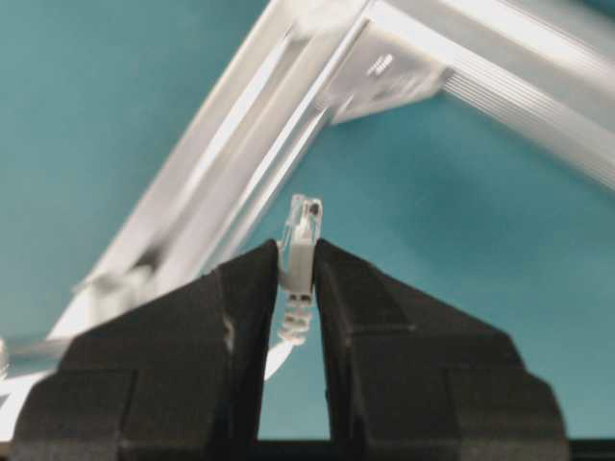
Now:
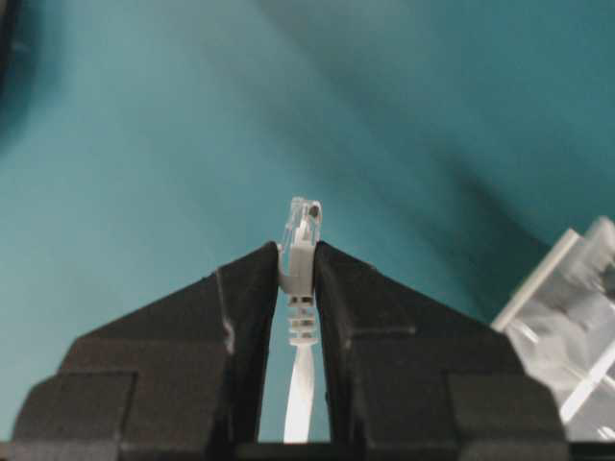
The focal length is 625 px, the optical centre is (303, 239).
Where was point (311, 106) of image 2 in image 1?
out of view
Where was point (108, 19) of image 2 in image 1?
out of view
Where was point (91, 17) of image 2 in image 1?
out of view
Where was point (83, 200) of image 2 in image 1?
out of view
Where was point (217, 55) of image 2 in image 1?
out of view
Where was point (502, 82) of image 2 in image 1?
out of view
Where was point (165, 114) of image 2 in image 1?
out of view
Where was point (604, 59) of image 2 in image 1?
out of view
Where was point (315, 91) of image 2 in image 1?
out of view
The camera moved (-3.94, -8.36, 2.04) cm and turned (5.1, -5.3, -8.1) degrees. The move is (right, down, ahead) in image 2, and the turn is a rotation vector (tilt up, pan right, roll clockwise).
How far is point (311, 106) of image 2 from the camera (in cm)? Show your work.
In image 1: out of view, so can't triangulate
Depth by eye ≈ 25.0 cm
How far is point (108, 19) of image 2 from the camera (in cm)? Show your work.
In image 1: out of view, so can't triangulate
Depth by eye ≈ 28.5 cm
